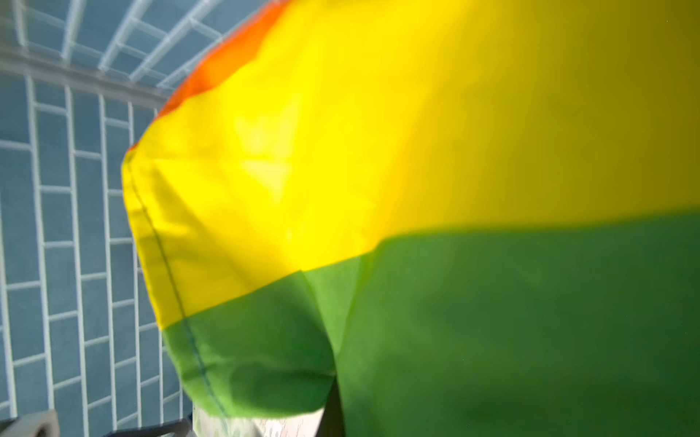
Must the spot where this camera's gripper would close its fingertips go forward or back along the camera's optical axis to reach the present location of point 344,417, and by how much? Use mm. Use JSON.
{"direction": "back", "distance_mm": 29}

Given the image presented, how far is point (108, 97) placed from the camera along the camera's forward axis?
449 mm

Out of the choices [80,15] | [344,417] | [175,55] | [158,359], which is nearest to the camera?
[344,417]

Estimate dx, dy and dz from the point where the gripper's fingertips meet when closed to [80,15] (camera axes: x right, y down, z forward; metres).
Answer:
(-0.314, -0.276, 0.189)

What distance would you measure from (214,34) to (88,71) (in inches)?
12.09

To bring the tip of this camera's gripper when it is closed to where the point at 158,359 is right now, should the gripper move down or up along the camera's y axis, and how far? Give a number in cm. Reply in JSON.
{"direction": "down", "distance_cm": 23.5}

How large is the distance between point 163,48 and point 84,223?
0.339 metres

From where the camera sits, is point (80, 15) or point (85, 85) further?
point (85, 85)

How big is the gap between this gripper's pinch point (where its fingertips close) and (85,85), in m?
0.637

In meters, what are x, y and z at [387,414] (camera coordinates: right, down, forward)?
(0.009, 0.048, 0.066)

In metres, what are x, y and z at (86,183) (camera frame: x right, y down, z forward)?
(-0.486, -0.073, 0.445)

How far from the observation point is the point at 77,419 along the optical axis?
47.6 centimetres

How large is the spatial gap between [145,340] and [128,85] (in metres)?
0.491

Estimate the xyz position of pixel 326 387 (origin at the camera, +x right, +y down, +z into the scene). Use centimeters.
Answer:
(-1.5, 7.6, 12.5)

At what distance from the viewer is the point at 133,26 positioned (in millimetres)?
296

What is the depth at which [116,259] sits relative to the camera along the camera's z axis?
1.600 feet

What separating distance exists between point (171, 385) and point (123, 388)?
9.5cm

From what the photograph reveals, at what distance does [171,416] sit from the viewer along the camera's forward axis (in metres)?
0.605

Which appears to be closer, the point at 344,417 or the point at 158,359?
the point at 344,417

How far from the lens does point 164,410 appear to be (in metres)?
0.592

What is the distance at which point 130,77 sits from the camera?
434mm

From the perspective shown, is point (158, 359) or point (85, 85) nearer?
point (85, 85)

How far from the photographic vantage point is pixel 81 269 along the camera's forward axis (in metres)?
0.454

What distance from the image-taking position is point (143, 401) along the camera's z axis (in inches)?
21.84

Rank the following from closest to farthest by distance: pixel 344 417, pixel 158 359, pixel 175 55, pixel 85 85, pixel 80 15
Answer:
pixel 344 417 → pixel 80 15 → pixel 175 55 → pixel 85 85 → pixel 158 359

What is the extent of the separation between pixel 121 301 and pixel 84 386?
0.157m

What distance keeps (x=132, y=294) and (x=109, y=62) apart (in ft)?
1.328
